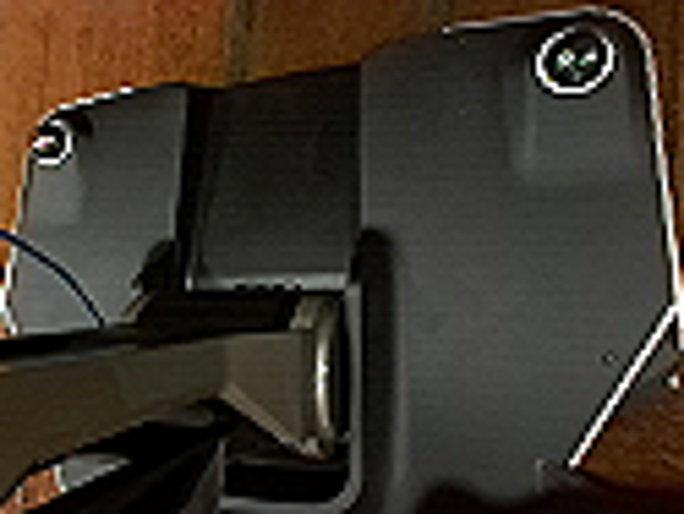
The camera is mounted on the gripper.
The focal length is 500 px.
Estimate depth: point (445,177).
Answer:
Around 41.4 cm.
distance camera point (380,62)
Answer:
44.5 cm or so.
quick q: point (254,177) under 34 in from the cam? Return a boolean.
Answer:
true
